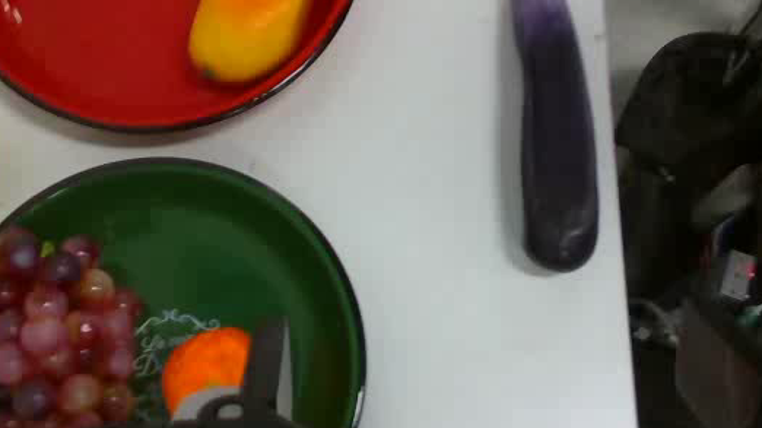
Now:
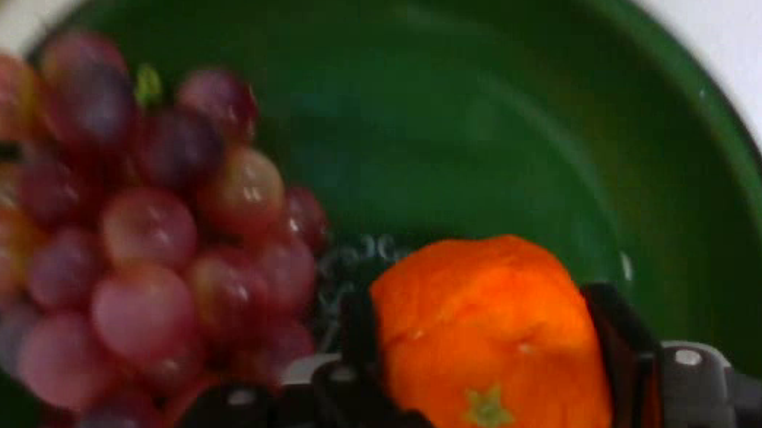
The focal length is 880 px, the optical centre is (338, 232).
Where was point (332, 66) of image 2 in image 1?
[138, 232]
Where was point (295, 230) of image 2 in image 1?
[121, 307]
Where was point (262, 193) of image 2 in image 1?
[102, 287]
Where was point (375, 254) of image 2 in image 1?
[168, 319]
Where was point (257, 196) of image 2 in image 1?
[100, 288]
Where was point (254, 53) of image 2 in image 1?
[100, 229]
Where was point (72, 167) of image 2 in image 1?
[10, 283]
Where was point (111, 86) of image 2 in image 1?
[28, 244]
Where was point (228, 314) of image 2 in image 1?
[83, 338]
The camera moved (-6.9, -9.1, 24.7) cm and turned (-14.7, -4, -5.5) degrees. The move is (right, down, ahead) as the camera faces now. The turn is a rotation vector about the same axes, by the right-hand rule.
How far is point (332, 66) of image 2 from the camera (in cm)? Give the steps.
Same point in image 1: (138, 232)
Lens distortion: small
Corrected for the turn = (138, 232) rotated by (14.7, 4, 5.5) degrees = (208, -14)
Shift in x = 208 - 332 = -124 px
Pixels from centre = 208 - 338 = -130 px
Depth = (focal length · move right - pixels from centre · move ahead) / shift = (880 · (-6.9) - (-130) · 24.7) / (-124) = (-6072 - (-3211)) / (-124) = -2861 / (-124) = 23.1 cm
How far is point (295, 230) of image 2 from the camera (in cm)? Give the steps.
Same point in image 1: (121, 307)
Lens distortion: small
Corrected for the turn = (121, 307) rotated by (14.7, 4, 5.5) degrees = (188, 62)
Shift in y = 62 - 230 = -168 px
Pixels from centre = 62 - 232 = -170 px
Depth = (focal length · move down - pixels from centre · move ahead) / shift = (880 · (-9.1) - (-170) · 24.7) / (-168) = (-8008 - (-4199)) / (-168) = -3809 / (-168) = 22.7 cm
